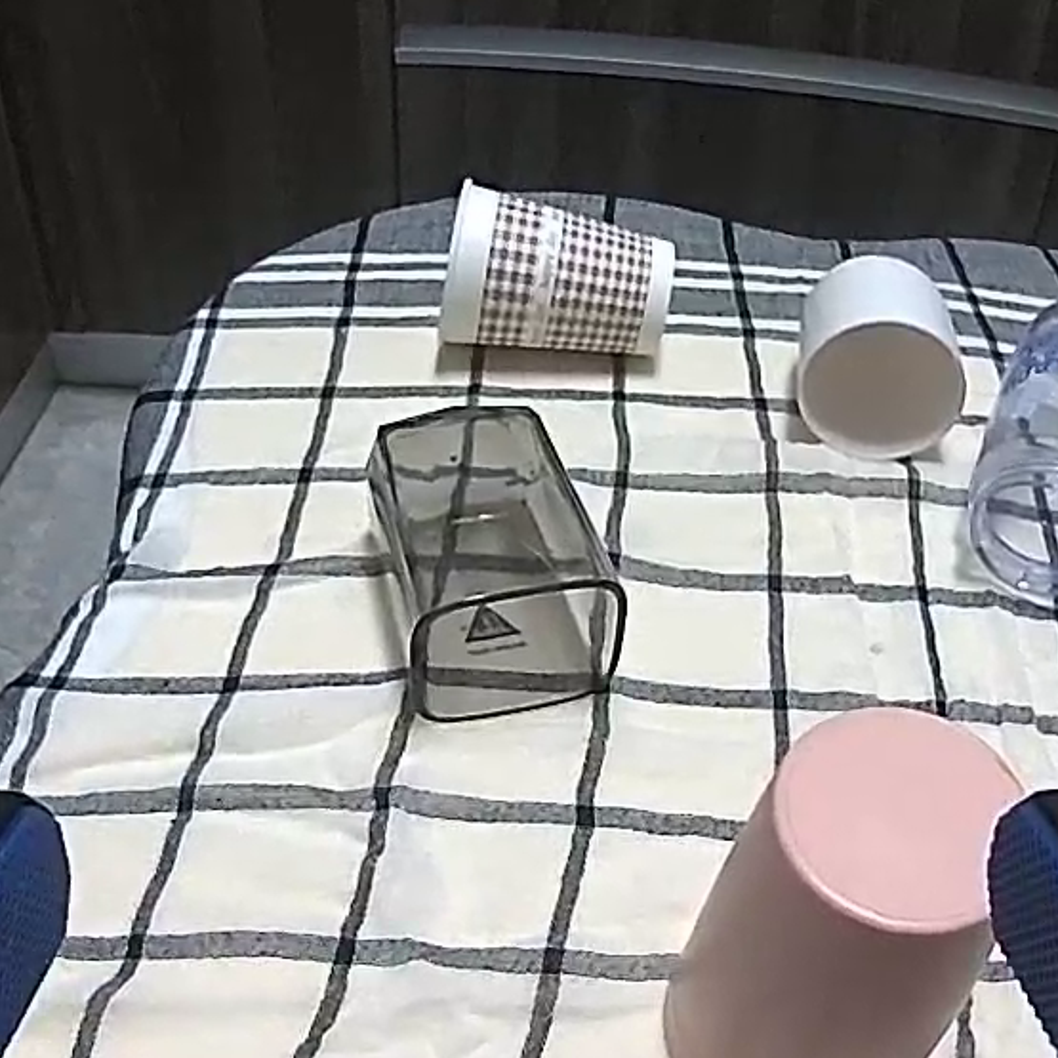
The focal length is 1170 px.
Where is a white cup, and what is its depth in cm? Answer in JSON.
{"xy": [875, 357], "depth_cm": 44.2}
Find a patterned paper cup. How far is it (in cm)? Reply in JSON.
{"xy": [536, 279], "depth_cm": 47.8}
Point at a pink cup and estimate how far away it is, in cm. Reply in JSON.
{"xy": [832, 959], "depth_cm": 21.6}
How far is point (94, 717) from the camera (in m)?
0.361
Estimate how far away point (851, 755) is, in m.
0.235
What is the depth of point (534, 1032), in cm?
29.0
